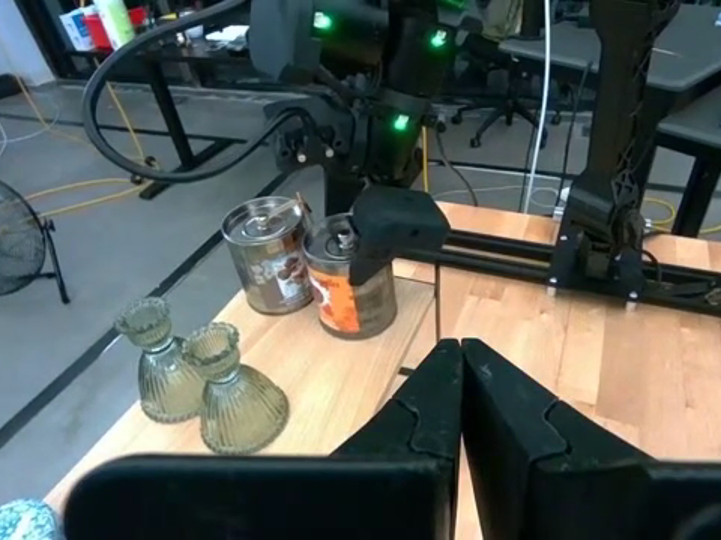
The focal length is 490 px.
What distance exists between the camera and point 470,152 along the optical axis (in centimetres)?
283.9

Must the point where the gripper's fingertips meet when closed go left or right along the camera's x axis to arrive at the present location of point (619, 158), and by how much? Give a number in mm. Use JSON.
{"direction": "right", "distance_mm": 273}

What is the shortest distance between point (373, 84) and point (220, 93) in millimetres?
4157

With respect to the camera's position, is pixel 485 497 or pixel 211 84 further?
pixel 211 84

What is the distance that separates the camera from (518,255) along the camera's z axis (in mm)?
735

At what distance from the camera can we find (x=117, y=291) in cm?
221.1

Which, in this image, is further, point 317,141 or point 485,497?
point 317,141

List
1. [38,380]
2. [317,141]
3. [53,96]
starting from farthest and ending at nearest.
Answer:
1. [53,96]
2. [38,380]
3. [317,141]

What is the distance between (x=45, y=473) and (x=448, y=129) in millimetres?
2652

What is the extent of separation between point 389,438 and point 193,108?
13.934 feet

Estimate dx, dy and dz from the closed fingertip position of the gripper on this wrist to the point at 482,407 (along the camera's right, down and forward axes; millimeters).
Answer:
(-1, 3, -29)

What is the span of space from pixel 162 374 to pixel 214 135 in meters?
3.300

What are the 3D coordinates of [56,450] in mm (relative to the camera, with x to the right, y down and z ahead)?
(-940, 565, 1601)

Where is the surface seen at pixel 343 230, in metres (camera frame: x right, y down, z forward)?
(-0.014, -0.035, 0.434)

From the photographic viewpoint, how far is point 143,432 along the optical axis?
15.90 inches

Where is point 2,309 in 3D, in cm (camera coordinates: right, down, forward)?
(-150.7, 17.0, 220.9)

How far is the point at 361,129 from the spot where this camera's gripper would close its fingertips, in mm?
265

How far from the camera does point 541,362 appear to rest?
0.582 m

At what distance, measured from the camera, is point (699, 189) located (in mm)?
1311

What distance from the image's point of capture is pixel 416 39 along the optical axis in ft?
1.019

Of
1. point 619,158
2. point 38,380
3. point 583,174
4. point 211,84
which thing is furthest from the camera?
point 211,84

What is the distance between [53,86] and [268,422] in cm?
541.6

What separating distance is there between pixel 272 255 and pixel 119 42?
2.327 m

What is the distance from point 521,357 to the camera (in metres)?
0.593

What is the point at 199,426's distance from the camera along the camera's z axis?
0.400 meters

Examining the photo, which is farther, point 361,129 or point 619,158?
point 619,158

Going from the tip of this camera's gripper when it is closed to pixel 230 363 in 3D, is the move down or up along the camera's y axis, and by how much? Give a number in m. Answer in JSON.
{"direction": "down", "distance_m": 0.046}
